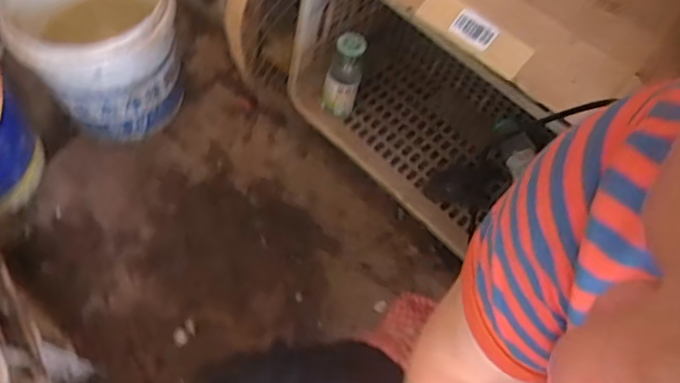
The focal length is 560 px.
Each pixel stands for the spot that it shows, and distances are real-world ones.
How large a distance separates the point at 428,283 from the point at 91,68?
680mm

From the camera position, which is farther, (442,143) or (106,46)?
(442,143)

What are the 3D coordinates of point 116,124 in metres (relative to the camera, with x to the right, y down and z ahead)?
(-0.418, -0.125, 1.029)

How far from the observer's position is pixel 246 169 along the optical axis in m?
1.101

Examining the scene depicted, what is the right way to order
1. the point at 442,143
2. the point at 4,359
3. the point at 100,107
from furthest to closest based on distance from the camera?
the point at 442,143 > the point at 100,107 > the point at 4,359

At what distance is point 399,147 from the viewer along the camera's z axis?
1053 mm

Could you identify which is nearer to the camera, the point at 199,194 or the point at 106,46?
the point at 106,46

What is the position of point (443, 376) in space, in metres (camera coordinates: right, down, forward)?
(0.075, 0.134, 0.425)

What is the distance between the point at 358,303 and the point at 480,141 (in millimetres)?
381

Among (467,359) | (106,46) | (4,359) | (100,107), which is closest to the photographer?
(467,359)

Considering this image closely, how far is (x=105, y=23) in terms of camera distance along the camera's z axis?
999mm

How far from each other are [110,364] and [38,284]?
198mm

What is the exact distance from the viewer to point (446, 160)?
3.468 ft

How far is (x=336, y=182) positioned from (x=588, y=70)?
56.7 cm

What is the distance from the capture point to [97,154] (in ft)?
3.592

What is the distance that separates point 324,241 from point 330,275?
0.065 m

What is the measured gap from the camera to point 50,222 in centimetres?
106.7

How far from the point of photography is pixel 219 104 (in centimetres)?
115.8

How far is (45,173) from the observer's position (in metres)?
1.077

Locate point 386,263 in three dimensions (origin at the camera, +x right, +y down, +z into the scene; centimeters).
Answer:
(8.3, 13.1, 104.7)

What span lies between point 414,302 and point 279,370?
0.697ft

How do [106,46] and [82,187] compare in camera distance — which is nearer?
[106,46]

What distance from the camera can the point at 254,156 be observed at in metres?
1.107
